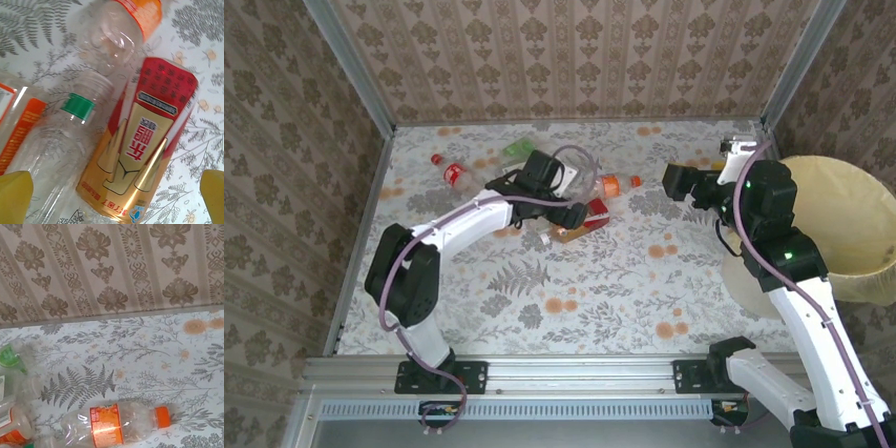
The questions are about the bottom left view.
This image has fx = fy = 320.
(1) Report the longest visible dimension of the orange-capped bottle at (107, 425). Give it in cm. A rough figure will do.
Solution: 15
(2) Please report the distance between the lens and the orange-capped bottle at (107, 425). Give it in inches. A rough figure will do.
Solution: 17
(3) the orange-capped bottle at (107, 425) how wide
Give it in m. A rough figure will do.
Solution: 0.06
